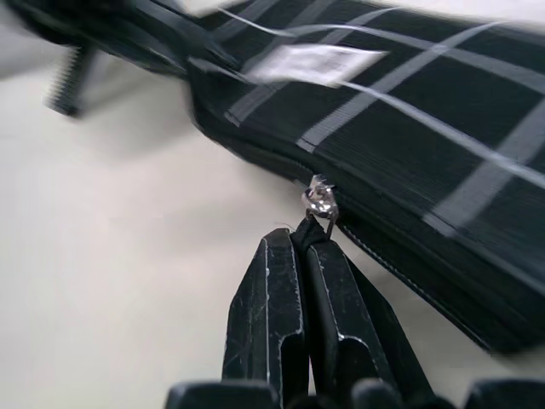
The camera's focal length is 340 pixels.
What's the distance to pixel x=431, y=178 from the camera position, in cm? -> Approximately 9.0 centimeters.
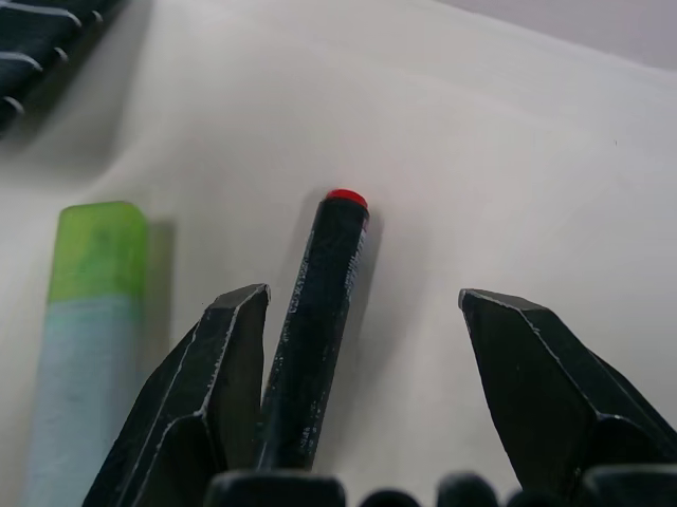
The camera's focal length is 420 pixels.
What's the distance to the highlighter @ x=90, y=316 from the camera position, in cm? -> Approximately 12.9 centimeters.
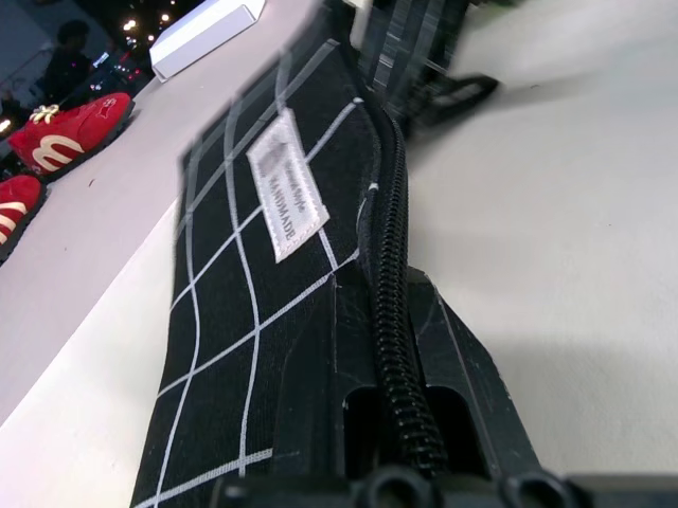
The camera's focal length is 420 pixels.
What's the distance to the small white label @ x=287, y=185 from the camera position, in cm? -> Approximately 13.9 centimeters.
